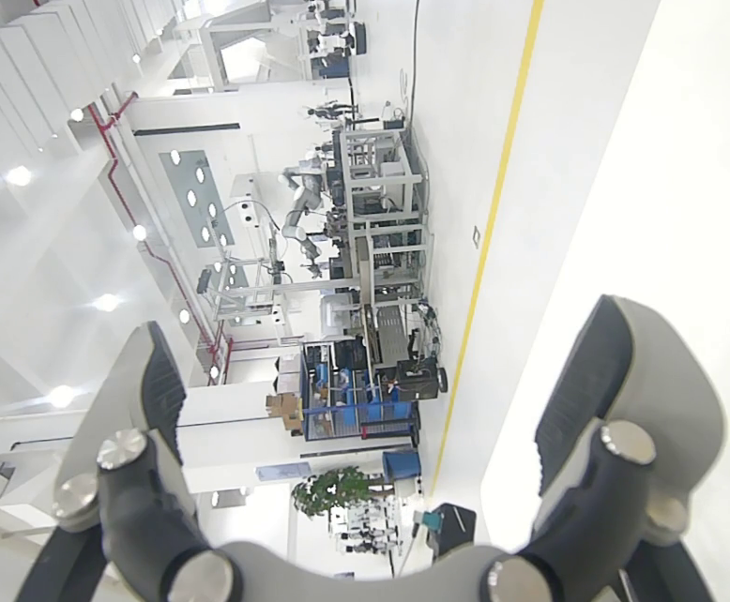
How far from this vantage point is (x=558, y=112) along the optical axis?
1680mm

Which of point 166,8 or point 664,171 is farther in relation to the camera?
point 166,8

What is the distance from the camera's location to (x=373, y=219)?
4.228 m

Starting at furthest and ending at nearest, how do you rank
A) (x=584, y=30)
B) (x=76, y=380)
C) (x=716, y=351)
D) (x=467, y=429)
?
(x=76, y=380) > (x=467, y=429) > (x=584, y=30) > (x=716, y=351)

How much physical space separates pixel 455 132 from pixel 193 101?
15.368ft

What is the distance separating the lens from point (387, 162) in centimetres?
422.5

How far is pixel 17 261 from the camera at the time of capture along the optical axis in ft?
13.157

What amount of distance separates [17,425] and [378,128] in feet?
17.380

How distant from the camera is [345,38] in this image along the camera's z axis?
601.3cm

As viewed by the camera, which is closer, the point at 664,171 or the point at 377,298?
the point at 664,171

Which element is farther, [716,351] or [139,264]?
[139,264]

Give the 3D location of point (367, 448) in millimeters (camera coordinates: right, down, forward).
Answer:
(31, 1983, 5648)

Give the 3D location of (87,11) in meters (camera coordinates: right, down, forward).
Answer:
(-2.957, -3.089, 4.404)

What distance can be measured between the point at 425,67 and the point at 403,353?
9.094 ft

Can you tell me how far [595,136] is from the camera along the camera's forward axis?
4.801ft

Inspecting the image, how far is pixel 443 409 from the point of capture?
4.236 meters

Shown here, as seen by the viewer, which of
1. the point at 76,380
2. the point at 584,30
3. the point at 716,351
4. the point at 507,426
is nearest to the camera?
the point at 716,351

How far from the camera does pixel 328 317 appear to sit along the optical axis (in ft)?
15.915

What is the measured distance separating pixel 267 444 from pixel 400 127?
4341 millimetres

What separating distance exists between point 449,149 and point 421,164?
1011 millimetres

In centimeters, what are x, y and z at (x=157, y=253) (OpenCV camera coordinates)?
(-328.9, -75.3, 657.5)

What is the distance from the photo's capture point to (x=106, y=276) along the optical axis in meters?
5.595

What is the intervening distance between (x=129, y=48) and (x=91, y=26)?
0.549m
